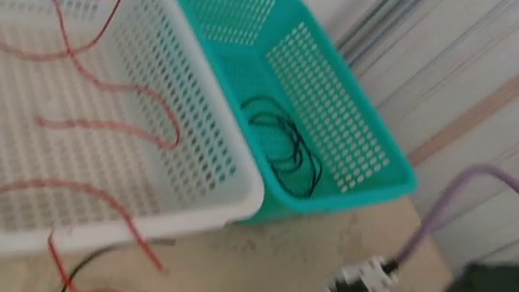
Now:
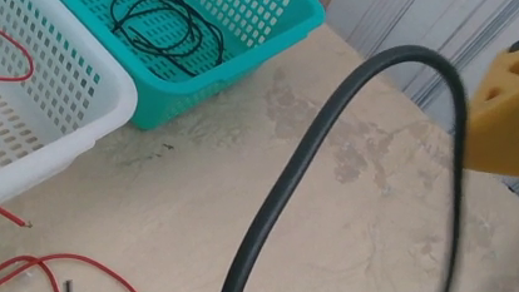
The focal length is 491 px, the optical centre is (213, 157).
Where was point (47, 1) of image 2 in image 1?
[214, 93]
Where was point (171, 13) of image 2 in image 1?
[283, 132]
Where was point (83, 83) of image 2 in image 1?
[217, 168]
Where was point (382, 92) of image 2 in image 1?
[438, 268]
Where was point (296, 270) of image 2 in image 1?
out of view
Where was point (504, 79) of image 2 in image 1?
moved
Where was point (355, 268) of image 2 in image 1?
out of view
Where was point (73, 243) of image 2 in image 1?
out of view
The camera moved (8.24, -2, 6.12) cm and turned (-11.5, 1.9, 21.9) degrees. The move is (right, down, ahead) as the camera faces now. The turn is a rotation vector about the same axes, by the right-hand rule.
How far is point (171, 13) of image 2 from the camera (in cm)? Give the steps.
In image 1: (283, 132)
Lens distortion: small
Corrected for the turn = (283, 132) rotated by (11.5, -1.9, -21.9) degrees = (235, 11)
Disparity in x = 235 - 171 = 64 px
Pixels from centre = 235 - 213 = 22 px
Depth = (focal length * move right - pixels from centre * move ahead) / disparity = (491 * 8.24 - 22 * 6.12) / 64 = (4045.84 - 134.64) / 64 = 3911.2 / 64 = 61.1 cm
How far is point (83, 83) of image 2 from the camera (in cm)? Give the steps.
In image 1: (217, 168)
Lens distortion: small
Corrected for the turn = (217, 168) rotated by (11.5, -1.9, -21.9) degrees = (186, 72)
Disparity in x = 186 - 83 = 103 px
Pixels from centre = 186 - 213 = -27 px
Depth = (focal length * move right - pixels from centre * move ahead) / disparity = (491 * 8.24 - (-27) * 6.12) / 103 = (4045.84 - (-165.24)) / 103 = 4211.08 / 103 = 40.9 cm
